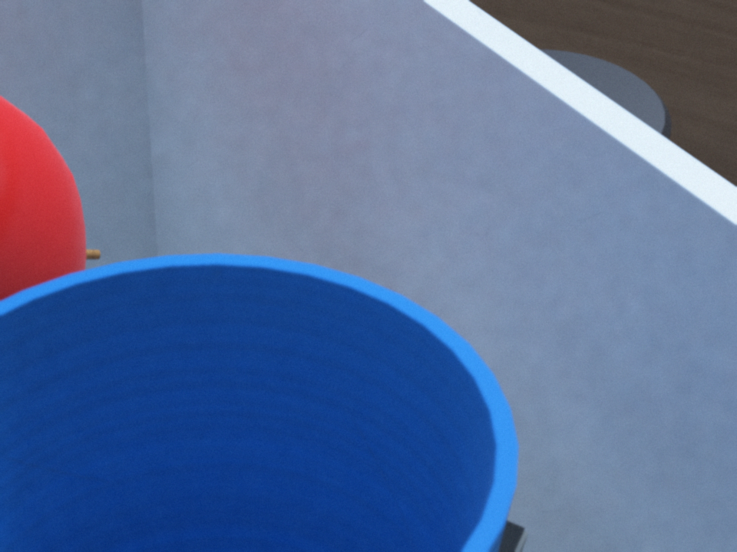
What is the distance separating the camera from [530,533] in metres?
0.408

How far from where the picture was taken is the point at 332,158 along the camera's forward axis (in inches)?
16.93

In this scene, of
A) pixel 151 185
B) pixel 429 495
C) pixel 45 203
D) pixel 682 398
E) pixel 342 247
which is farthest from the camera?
pixel 151 185

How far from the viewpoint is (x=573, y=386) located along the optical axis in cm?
37.0

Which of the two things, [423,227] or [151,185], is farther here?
[151,185]

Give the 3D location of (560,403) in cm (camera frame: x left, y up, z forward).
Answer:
(-4.3, -2.9, 37.7)

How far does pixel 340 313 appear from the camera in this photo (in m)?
0.265

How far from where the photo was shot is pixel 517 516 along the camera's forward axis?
1.348 ft

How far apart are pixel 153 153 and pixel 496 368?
179 millimetres

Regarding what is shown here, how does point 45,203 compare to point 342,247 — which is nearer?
point 45,203

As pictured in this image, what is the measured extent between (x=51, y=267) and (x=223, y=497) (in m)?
0.108

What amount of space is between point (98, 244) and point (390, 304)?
0.297m

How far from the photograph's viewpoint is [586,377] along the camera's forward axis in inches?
14.35

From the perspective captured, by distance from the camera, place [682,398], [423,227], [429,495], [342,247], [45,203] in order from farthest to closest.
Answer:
[342,247]
[423,227]
[45,203]
[682,398]
[429,495]

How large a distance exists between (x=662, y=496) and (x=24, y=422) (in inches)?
5.87

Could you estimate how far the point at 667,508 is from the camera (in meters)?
0.355

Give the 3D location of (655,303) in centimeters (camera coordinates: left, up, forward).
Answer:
(-5.7, -0.5, 33.5)

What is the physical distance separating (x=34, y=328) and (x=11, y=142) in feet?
0.407

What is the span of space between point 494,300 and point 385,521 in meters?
0.121

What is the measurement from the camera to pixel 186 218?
0.526m

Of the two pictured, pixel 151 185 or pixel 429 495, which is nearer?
pixel 429 495

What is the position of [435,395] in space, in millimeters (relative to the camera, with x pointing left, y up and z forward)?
(-10, -18, 255)

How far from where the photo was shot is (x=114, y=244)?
1.787 ft
